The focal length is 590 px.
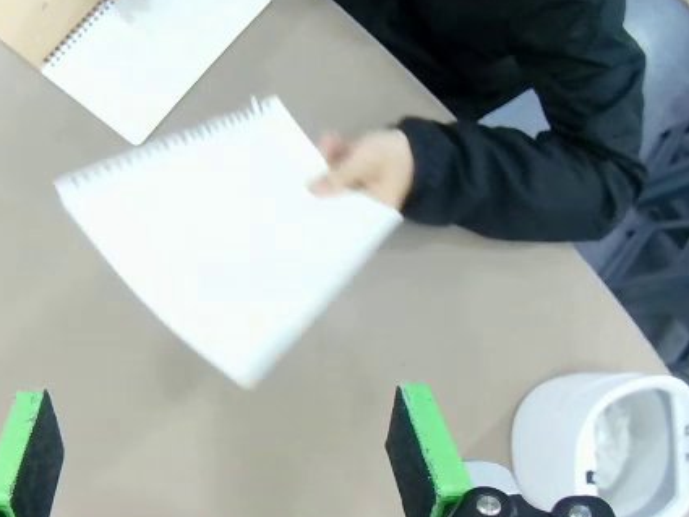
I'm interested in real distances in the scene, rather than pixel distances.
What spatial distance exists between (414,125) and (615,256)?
1248mm

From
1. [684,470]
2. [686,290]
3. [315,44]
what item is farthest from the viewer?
[686,290]

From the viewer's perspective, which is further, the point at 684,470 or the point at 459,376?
the point at 459,376

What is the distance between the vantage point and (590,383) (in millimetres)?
466

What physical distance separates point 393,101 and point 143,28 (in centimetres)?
26.5

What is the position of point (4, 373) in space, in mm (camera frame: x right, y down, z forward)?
(-320, 110, 486)

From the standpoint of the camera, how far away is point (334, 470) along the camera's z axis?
1.674 feet

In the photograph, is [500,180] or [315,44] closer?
[500,180]

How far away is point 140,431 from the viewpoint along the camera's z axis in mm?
495

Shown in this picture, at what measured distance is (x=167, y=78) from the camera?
0.544 metres

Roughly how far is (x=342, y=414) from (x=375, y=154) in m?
0.230

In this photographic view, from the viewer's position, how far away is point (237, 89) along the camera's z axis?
55.2 cm

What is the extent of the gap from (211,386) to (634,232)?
1.400 metres

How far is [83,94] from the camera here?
53.2cm

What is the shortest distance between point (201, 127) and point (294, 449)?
31.3 cm

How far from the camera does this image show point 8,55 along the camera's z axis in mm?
530

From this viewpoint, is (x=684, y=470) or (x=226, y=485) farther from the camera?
(x=226, y=485)

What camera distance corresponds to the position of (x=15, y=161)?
515 mm

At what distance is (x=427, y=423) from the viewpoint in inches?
4.73

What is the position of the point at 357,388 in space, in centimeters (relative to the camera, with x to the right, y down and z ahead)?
(1.3, 11.6, 52.3)

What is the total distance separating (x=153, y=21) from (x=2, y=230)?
0.859 feet

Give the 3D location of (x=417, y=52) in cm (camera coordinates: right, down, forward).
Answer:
(9.3, -25.0, 68.9)

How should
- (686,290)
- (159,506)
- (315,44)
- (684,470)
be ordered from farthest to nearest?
(686,290), (315,44), (159,506), (684,470)
